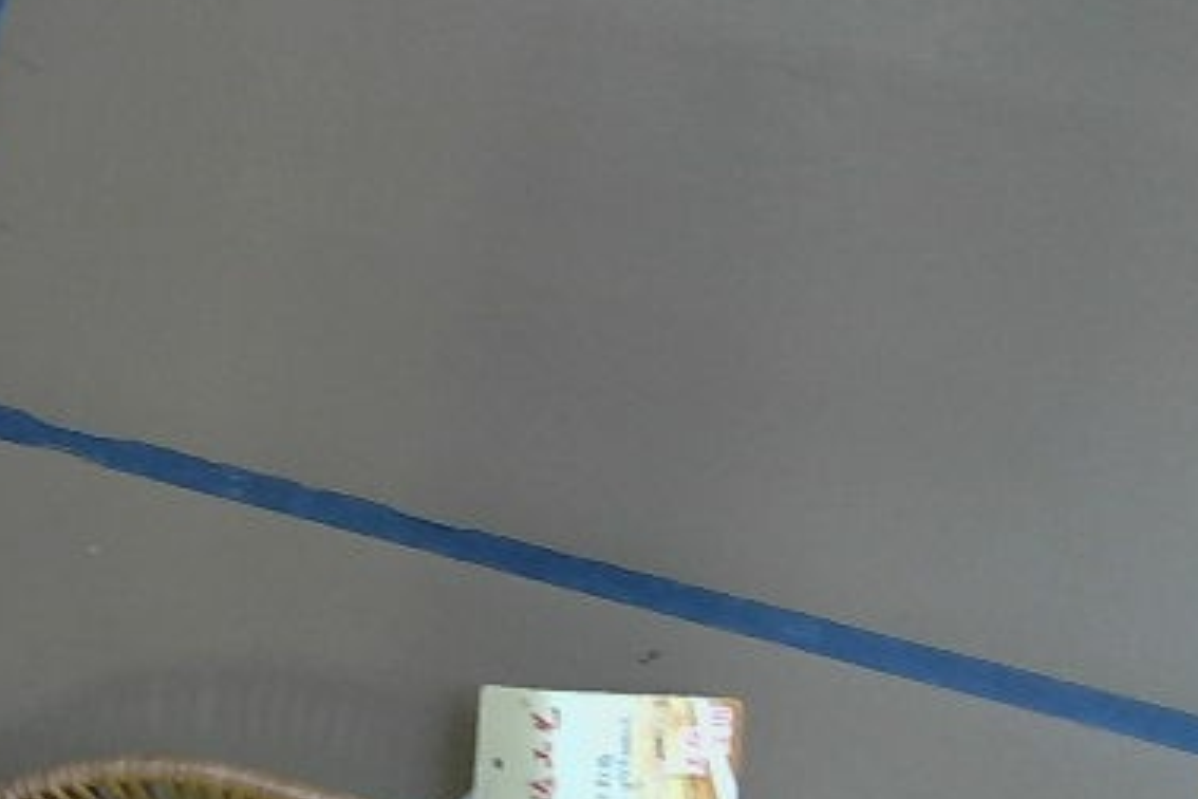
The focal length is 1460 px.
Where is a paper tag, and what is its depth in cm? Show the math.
Position in the image: (578, 768)
Opposite edges: (477, 765), (740, 776)
Size in the image = √((740 - 477)² + (776 - 765)²) = 263 px
Physical size ≈ 7.3 cm
Distance from the camera = focal length · physical size / size in the image = 1460 · 7.3 / 263 = 40.5 cm
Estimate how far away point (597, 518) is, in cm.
41.5
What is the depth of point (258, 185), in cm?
43.4
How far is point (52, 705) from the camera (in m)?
0.430
